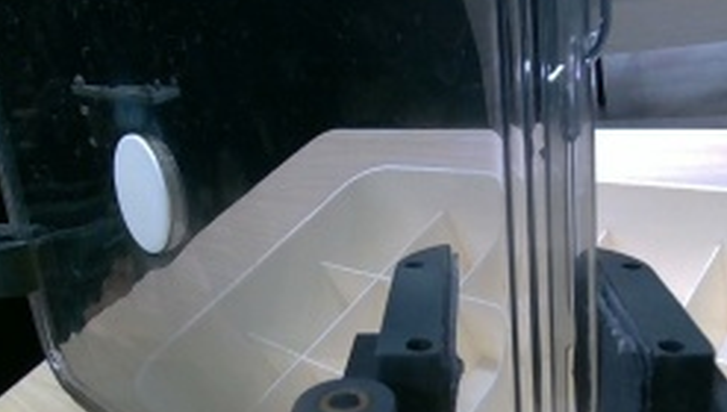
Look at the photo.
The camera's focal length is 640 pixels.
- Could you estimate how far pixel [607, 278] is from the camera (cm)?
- That's 8.9 cm.
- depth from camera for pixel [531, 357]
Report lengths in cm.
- That's 8.1 cm.
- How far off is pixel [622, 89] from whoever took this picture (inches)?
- Maybe 72.1 in.
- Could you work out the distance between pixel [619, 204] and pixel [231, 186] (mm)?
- Around 183 mm.
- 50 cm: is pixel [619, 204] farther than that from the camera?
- No
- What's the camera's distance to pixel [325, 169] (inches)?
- Pixel [325, 169] sits about 6.9 in away.
